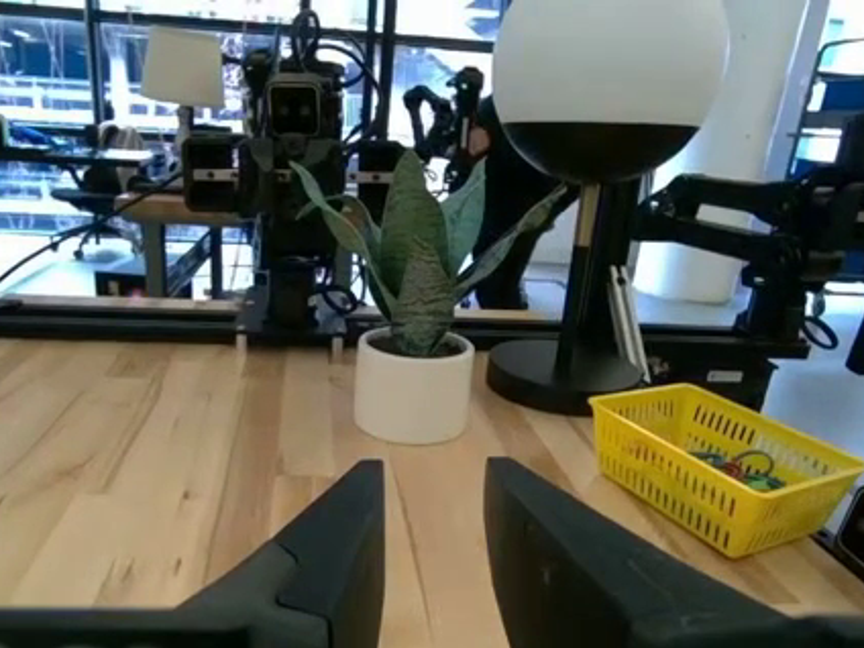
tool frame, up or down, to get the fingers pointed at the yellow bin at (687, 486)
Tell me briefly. Move the gripper down.
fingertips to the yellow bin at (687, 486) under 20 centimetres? nope
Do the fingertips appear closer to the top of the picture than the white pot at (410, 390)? Nope.
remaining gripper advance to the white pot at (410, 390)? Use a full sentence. Projected onto the approach axis, the distance from the fingertips to the white pot at (410, 390) comes to 15.9 inches.
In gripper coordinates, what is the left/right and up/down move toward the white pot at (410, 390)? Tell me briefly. Shift 0.5 inches to the right and 5.5 inches down.
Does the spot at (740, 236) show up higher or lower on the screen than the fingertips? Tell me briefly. The spot at (740, 236) is higher in the photo.
